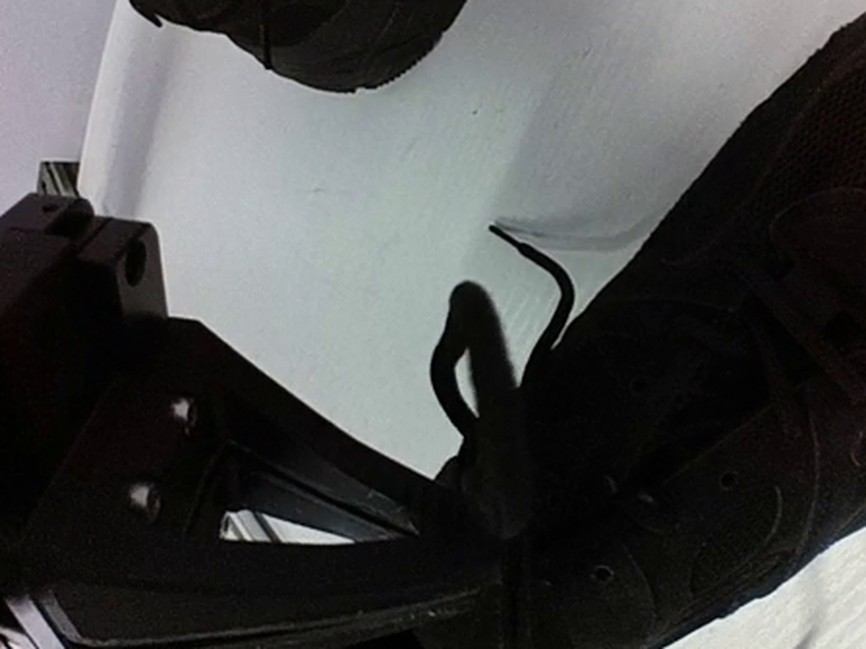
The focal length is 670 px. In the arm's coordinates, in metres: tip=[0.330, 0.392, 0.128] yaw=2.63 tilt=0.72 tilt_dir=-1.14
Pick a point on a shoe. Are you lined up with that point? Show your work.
Shoe: at (845, 298)
Where the gripper would land if it went straight down: (630, 526)
Offset right in the picture ≈ 0.034 m
Offset up in the picture ≈ 0.043 m
Picture right, in the arm's axes = (cos(yaw), sin(yaw)) = (cos(2.63), sin(2.63)) = (-0.872, 0.490)
Picture up, in the arm's axes = (-sin(yaw), cos(yaw)) = (-0.490, -0.872)
Move = offset right × picture right + offset up × picture up = 0.034 × (-0.872, 0.490) + 0.043 × (-0.490, -0.872) = (-0.051, -0.021) m
Goal = tip + move = (0.330, 0.392) + (-0.051, -0.021) = (0.279, 0.371) m
Length of the move = √((-0.051)² + (-0.021)²) = 0.055 m
Lined up (within 0.02 m)? 0.055 ≥ 0.02, so no
